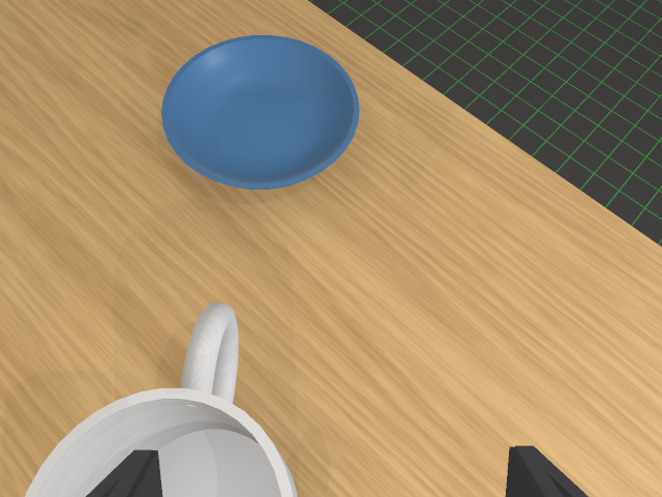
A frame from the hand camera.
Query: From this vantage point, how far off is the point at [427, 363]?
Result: 9.1 in
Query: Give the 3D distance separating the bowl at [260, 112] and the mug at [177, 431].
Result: 6.7 in
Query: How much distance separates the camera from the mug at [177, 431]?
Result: 7.8 in
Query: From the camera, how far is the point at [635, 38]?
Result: 47.8 in
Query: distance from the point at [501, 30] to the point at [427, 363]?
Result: 46.6 in
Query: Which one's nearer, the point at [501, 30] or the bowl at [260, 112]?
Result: the bowl at [260, 112]
